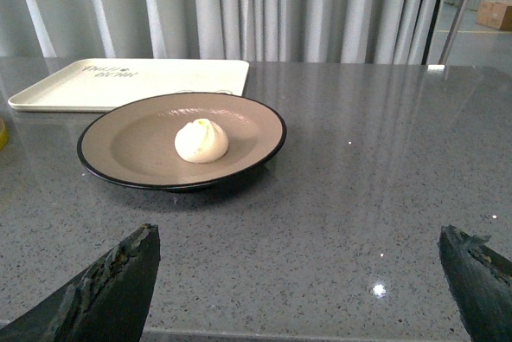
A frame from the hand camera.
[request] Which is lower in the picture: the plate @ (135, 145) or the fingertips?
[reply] the fingertips
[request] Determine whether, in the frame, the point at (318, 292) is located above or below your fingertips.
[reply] below
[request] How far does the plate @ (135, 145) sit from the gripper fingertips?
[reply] about 0.334m
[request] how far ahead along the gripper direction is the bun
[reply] about 0.242m
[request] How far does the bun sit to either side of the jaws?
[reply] 0.073m left
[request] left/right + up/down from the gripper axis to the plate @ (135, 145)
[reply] 0.156m left, 0.115m down
